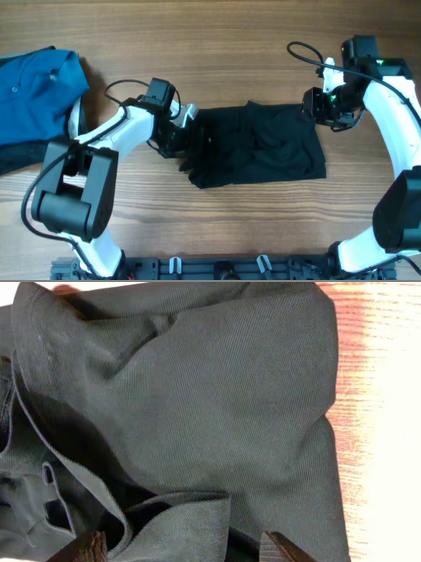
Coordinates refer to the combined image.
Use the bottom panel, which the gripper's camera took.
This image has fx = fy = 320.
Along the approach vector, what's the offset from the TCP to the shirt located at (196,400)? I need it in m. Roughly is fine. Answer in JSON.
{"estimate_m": 0.09}
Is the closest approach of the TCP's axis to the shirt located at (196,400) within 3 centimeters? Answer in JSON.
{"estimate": true}
